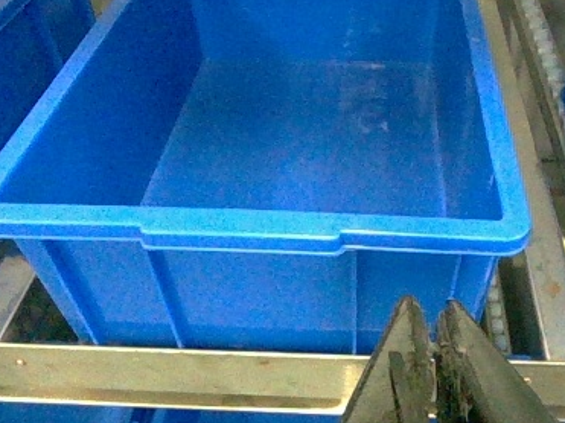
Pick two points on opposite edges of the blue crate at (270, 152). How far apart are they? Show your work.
True size ≈ 35.4 cm
Edges: (14, 138), (512, 147)
Apparent size = √((512 − 14)² + (147 − 138)²) = 498 px
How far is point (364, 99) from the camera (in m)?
0.773
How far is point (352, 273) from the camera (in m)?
0.388
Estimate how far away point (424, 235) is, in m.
0.360
